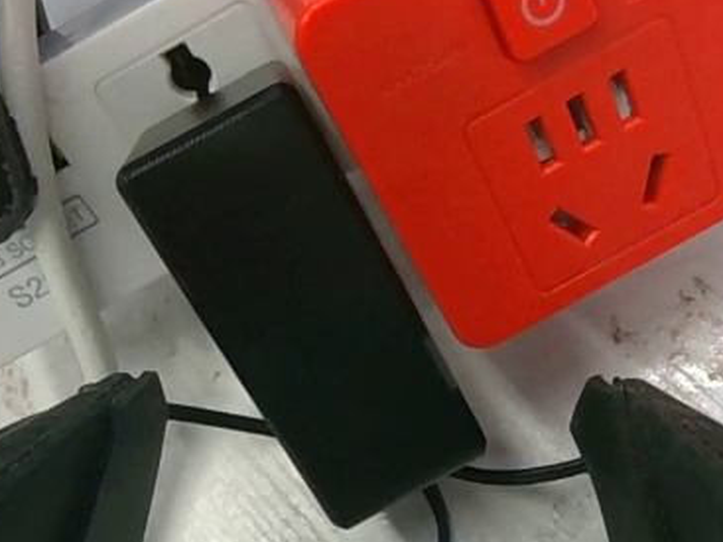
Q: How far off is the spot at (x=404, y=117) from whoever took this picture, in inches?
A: Approx. 4.8 inches
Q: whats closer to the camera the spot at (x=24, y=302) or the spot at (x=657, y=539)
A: The spot at (x=657, y=539)
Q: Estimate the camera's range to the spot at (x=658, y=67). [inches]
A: Approx. 4.9 inches
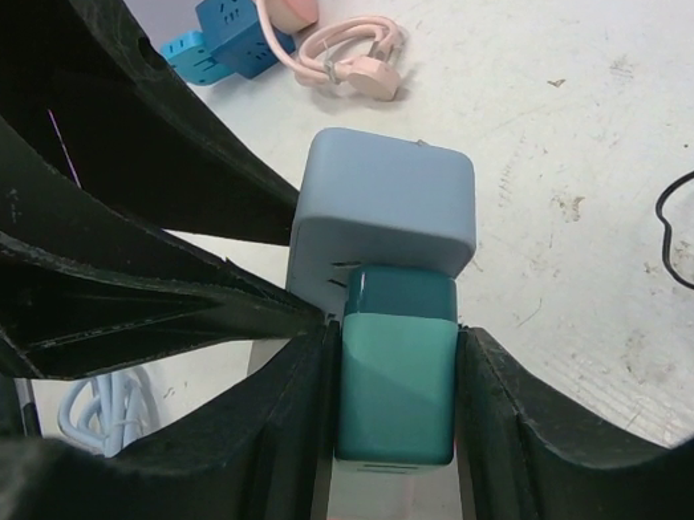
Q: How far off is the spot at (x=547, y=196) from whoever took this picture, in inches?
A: Approx. 11.8 inches
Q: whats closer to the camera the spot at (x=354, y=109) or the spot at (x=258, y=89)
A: The spot at (x=354, y=109)
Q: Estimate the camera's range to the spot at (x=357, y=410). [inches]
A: Approx. 4.8 inches
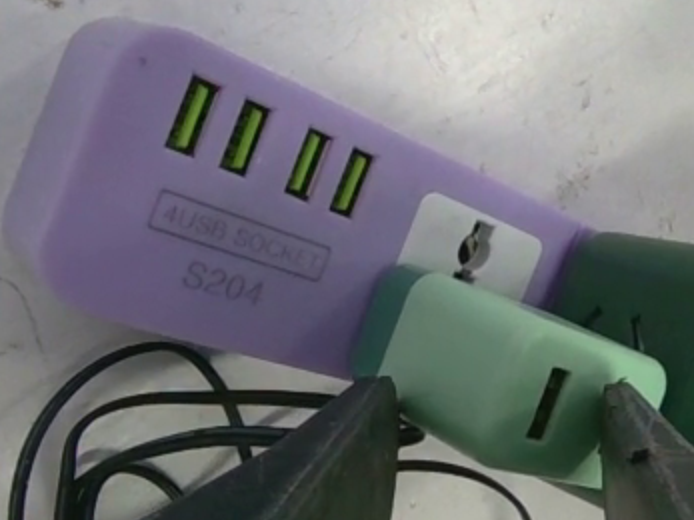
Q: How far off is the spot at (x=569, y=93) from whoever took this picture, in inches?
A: Approx. 8.7 inches
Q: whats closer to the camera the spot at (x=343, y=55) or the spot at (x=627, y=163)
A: The spot at (x=343, y=55)
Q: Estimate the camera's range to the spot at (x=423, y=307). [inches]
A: Approx. 6.1 inches
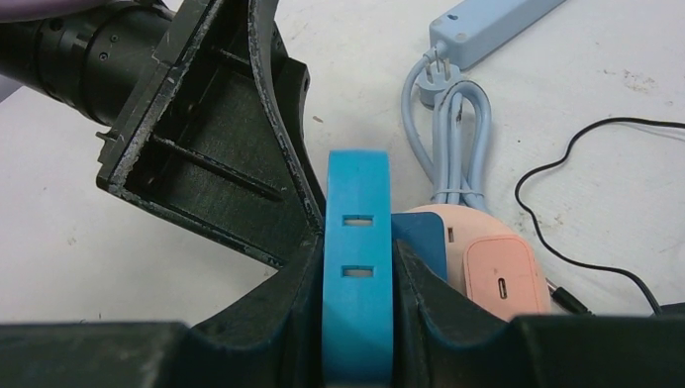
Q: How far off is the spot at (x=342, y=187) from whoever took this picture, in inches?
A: Approx. 4.4 inches
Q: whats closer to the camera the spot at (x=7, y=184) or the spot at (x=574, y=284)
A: The spot at (x=574, y=284)
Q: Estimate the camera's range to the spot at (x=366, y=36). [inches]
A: Approx. 16.3 inches
